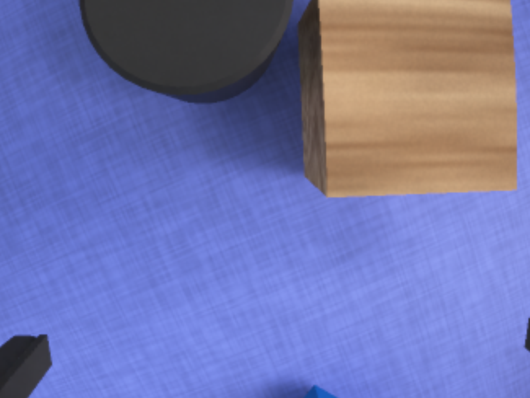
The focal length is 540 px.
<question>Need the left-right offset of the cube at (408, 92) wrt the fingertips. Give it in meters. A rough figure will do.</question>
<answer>right: 0.02 m</answer>
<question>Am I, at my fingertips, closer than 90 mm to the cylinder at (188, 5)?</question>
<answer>yes</answer>
